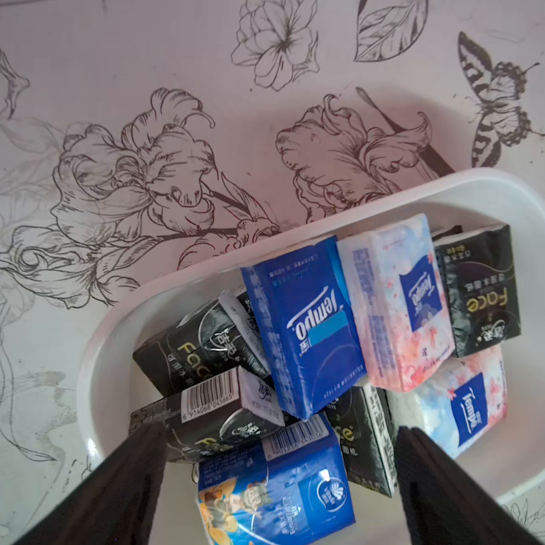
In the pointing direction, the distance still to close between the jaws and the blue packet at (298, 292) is 0.06 metres.
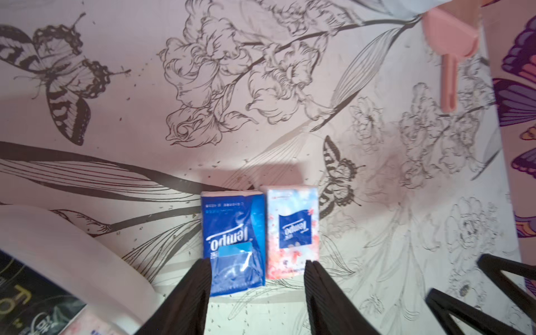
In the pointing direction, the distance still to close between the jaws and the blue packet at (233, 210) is 0.05 metres.
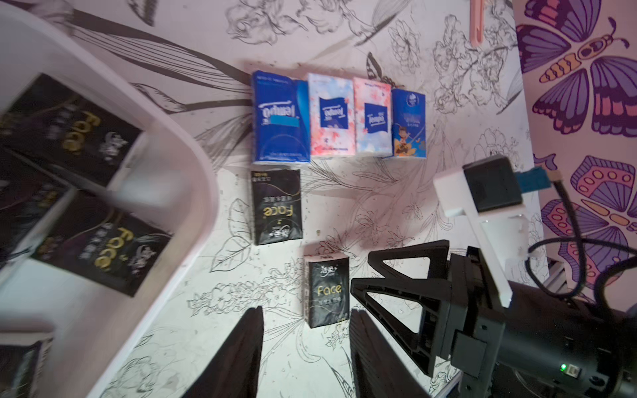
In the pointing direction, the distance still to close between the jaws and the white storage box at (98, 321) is 0.05 metres.
